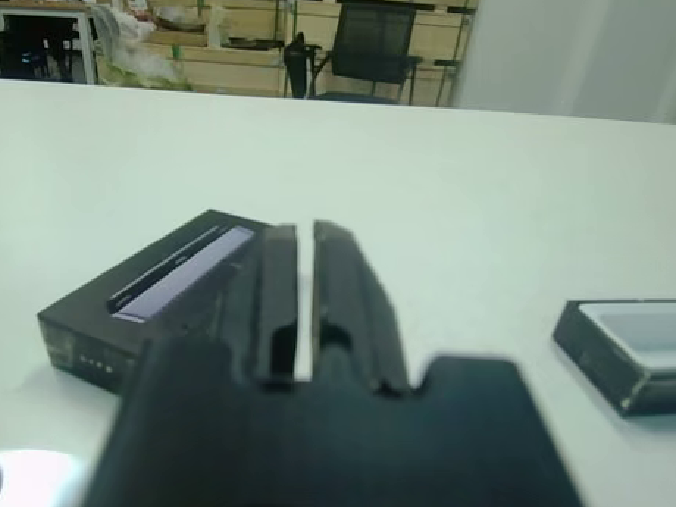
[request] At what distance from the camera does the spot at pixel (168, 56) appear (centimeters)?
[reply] About 258.9 cm
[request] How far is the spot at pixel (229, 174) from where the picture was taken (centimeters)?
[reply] About 36.8 cm
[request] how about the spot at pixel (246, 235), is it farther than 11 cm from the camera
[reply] Yes
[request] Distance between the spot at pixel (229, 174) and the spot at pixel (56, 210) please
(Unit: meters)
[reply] About 0.138 m
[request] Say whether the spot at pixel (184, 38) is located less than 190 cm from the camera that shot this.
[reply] No
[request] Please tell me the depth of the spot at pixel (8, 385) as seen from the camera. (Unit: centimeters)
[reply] About 15.2 cm
